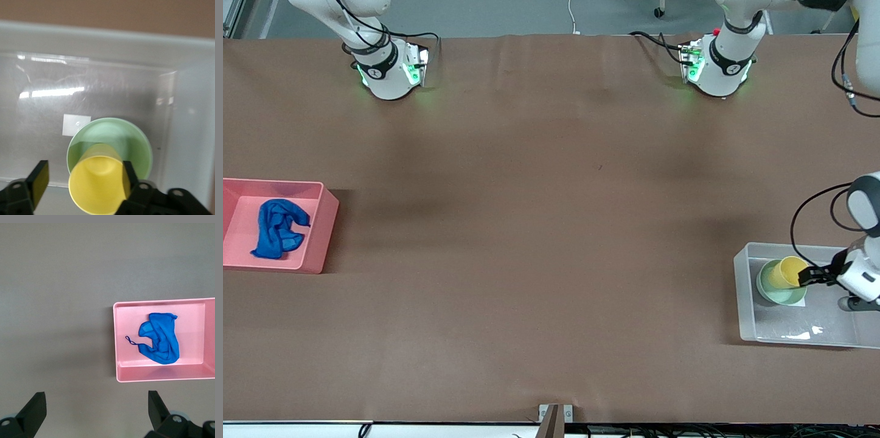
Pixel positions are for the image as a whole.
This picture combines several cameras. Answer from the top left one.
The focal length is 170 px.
> How far should the hand move laterally to line up with the green bowl at [130, 138]?
Right 0.067 m
> Teleop check: in the wrist view, should I jog up or down to line up with the green bowl at [130, 138], and how far?
Up 0.003 m
> Given the gripper's current pointing direction, how far ahead of the fingertips is the green bowl at [130, 138]?
Approximately 0.123 m
